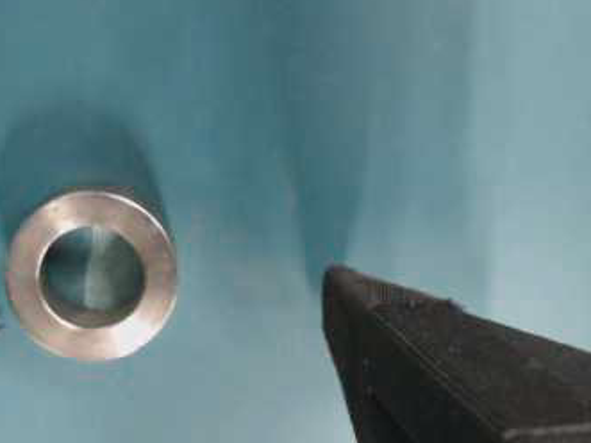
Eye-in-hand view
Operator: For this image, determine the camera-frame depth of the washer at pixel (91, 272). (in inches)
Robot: 6.0
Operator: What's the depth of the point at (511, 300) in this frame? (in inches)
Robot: 6.4
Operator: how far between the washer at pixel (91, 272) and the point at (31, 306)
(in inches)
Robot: 0.4
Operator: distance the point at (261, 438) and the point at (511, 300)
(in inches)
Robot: 1.6
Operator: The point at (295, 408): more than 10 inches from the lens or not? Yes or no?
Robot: no
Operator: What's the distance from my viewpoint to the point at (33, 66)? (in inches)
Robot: 5.9
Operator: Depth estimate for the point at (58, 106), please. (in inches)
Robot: 5.9
